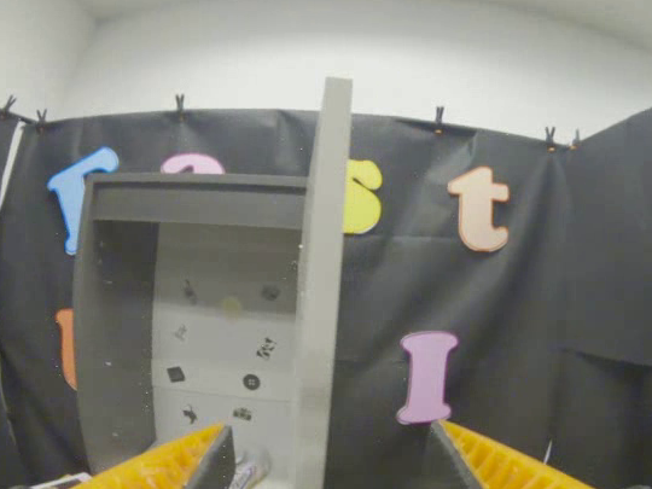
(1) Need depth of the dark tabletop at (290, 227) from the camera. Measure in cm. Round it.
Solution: not found
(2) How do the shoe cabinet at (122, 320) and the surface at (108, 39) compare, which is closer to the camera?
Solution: shoe cabinet at (122, 320)
